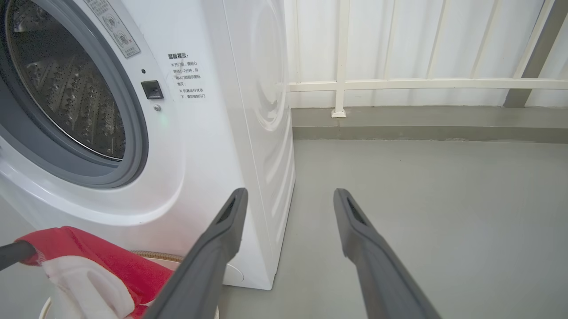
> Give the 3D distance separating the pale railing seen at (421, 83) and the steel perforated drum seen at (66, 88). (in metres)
Somewhere around 1.208 metres.
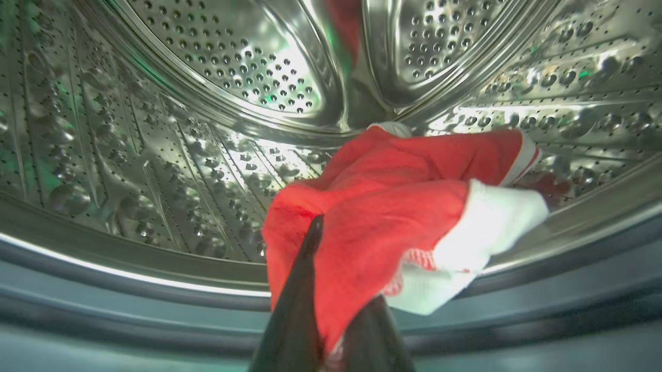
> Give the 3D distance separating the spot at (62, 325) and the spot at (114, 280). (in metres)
Somewhere around 0.030 metres.
